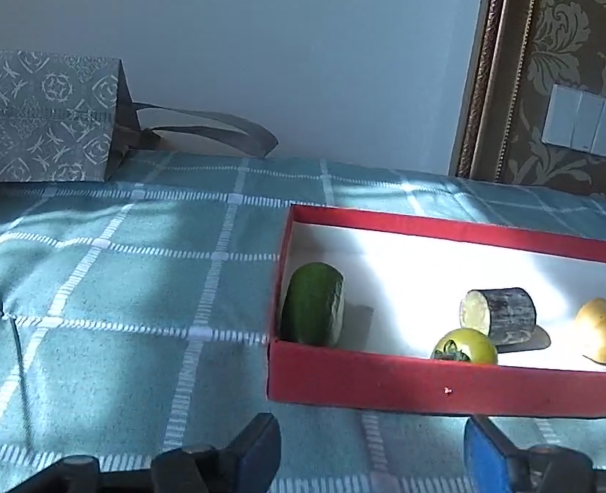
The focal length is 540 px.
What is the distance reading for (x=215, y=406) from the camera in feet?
0.787

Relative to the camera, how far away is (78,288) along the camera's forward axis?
0.323 metres

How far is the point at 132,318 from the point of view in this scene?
299 millimetres

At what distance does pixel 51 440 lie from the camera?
20.5 centimetres

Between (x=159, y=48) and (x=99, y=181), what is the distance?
32.3 cm

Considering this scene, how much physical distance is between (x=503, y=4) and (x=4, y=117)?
23.97 inches

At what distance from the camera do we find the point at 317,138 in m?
0.758

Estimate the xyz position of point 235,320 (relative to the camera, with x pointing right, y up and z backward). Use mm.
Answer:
(-39, -42, -310)

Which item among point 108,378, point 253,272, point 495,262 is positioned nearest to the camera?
point 108,378

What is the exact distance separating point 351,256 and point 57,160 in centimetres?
29.1

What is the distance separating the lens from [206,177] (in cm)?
54.1

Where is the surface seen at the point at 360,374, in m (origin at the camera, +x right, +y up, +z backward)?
(0.025, -0.057, -0.236)

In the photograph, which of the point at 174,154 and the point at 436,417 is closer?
the point at 436,417

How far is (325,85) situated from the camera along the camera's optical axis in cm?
73.0

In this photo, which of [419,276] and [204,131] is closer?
[419,276]

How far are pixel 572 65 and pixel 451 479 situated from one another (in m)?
0.677

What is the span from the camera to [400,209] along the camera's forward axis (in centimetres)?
52.4

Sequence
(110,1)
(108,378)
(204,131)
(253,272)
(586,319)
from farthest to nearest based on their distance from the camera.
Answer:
1. (110,1)
2. (204,131)
3. (253,272)
4. (586,319)
5. (108,378)

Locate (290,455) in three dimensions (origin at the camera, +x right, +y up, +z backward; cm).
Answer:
(-0.7, -8.8, -21.8)

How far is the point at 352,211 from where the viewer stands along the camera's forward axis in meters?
0.405

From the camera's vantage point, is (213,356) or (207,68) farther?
(207,68)

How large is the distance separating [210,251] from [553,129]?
0.560 m

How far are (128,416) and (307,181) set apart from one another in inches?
14.95
